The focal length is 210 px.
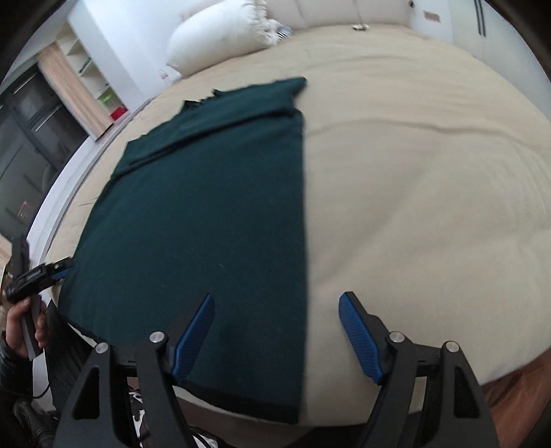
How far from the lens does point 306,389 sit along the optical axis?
4.46 inches

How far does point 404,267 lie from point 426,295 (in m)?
0.027

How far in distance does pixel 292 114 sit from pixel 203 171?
15.0 centimetres

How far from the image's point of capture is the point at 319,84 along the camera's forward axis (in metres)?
0.327

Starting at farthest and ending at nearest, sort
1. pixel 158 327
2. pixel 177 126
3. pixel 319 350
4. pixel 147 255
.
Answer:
1. pixel 177 126
2. pixel 147 255
3. pixel 158 327
4. pixel 319 350

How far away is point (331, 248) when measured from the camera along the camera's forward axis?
0.525 ft

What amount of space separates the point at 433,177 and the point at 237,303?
21.9 centimetres

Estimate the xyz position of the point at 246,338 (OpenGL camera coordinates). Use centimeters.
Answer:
(-2.2, -7.4, -14.2)

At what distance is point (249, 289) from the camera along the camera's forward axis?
16.1 cm

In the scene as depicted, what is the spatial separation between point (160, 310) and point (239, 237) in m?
0.108

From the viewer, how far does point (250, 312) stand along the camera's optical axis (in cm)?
15.1

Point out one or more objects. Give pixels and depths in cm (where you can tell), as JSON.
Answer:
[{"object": "white pillow", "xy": [220, 37]}, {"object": "sweater", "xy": [214, 214], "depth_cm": 21.5}, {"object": "dark window", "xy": [37, 137]}]

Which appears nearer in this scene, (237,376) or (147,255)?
(237,376)

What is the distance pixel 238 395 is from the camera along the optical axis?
4.70 inches

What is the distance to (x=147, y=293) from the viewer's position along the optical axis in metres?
0.191

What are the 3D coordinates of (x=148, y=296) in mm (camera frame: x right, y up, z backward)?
(-136, -61, -188)

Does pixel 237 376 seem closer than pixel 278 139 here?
Yes

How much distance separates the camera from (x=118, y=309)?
19.1 centimetres
